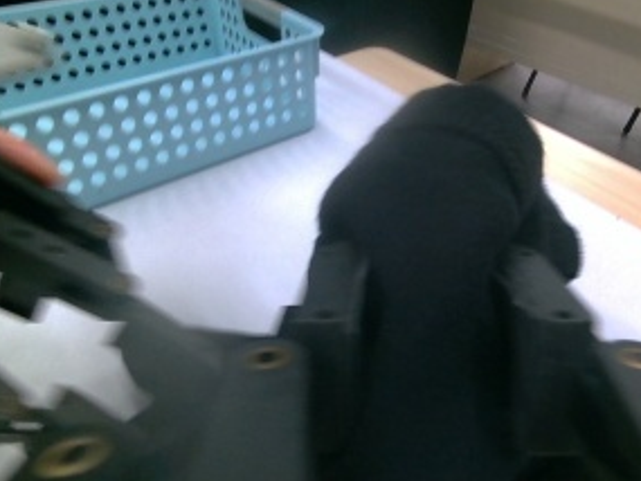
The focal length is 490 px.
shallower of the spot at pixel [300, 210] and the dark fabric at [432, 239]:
dark fabric at [432, 239]
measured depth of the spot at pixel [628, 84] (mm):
1262
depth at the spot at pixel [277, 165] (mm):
394
